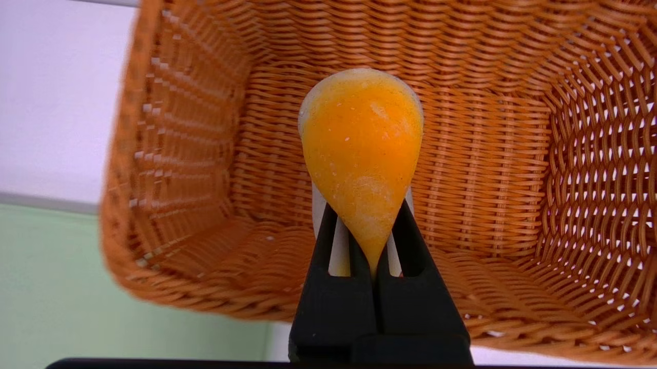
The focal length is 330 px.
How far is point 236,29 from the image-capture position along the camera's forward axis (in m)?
0.229

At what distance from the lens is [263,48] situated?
0.249 metres

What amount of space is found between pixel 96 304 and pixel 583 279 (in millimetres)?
333

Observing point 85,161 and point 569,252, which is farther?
point 85,161

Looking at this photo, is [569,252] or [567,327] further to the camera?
[569,252]

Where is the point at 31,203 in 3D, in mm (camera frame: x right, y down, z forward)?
(-230, 13, 253)

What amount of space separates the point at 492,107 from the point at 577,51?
61mm

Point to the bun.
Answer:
[361,154]

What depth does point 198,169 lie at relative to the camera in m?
0.223

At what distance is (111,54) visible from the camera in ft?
0.895

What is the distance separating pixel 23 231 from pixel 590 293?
391mm

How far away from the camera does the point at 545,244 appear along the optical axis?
0.239m

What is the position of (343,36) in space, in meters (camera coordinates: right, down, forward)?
(0.009, -0.104, 0.229)

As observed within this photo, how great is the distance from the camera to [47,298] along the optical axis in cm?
24.7

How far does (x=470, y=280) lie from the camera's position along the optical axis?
0.665 ft

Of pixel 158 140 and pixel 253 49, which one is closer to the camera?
pixel 158 140

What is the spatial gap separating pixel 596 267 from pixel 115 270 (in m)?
0.268

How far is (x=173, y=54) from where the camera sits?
193 millimetres
